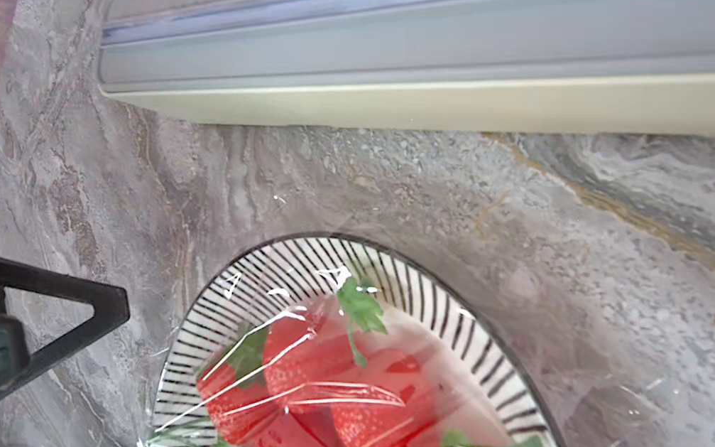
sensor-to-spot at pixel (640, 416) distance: 15.7 centimetres
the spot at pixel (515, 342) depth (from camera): 18.1 centimetres
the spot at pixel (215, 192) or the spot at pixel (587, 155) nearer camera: the spot at pixel (587, 155)
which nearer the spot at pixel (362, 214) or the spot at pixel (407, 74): the spot at pixel (407, 74)
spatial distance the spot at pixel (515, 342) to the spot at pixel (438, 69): 10.0 centimetres
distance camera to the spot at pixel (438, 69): 14.2 centimetres
